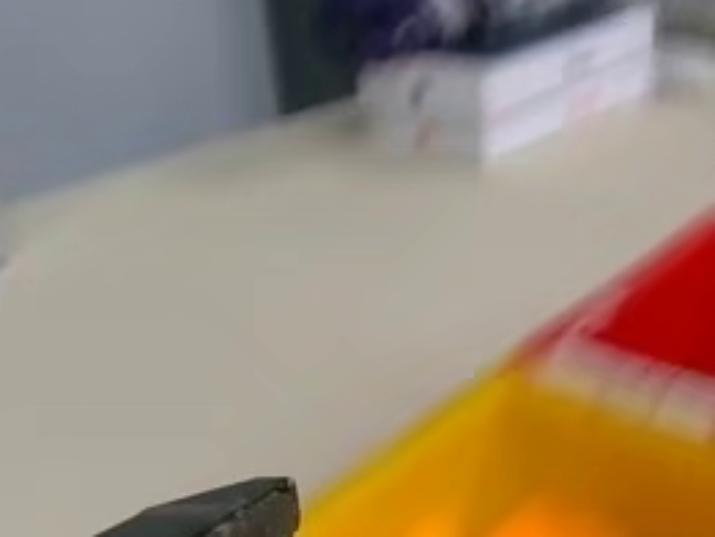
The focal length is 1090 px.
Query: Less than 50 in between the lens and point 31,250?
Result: yes
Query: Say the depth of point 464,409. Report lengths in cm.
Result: 25.3
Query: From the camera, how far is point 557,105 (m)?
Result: 0.643
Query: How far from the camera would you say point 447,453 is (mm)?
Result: 248
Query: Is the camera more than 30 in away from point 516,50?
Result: no
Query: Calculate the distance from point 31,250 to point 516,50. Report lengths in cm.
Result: 27.6
